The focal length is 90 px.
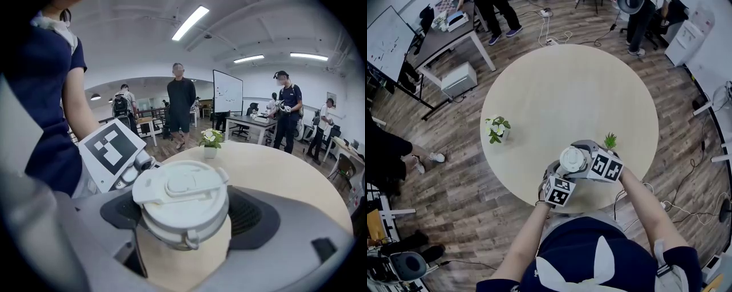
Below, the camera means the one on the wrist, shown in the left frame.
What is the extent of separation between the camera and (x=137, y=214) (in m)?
0.062

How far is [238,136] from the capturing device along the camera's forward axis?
248.3 cm

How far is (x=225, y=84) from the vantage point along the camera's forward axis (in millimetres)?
1558

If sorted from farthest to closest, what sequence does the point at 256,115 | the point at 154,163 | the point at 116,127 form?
1. the point at 256,115
2. the point at 154,163
3. the point at 116,127

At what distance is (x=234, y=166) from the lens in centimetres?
36.6

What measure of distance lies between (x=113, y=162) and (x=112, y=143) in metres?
0.023

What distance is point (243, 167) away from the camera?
1.131 ft

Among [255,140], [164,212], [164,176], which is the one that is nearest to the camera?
[164,212]

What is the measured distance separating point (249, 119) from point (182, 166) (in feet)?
5.851

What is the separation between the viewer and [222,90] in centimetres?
157.8

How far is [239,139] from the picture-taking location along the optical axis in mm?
2291

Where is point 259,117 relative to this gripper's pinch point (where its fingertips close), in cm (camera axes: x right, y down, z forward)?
(125.6, -49.7, 102.9)

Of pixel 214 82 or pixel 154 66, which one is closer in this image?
pixel 214 82

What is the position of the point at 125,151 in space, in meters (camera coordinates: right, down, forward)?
(-0.078, 0.008, 0.099)

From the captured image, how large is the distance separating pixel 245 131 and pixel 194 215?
3122 millimetres

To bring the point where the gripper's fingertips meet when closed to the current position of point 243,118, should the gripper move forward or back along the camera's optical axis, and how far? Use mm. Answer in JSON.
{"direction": "forward", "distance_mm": 1286}

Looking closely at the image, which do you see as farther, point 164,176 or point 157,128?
point 157,128

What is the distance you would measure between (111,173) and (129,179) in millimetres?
28

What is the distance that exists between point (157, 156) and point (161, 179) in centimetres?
201.6

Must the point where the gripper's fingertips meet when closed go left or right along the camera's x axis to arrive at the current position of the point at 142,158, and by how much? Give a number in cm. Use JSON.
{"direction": "left", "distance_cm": 5.3}

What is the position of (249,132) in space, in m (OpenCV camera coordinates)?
(1.936, -0.354, 2.218)

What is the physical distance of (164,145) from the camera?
2465 mm

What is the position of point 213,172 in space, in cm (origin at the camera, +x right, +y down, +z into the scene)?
(2.7, 2.6, 7.7)

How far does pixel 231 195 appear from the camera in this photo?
0.066 metres

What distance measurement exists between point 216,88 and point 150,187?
1.982 meters

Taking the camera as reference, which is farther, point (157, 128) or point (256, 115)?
point (157, 128)

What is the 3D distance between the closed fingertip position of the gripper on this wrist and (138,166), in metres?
0.062
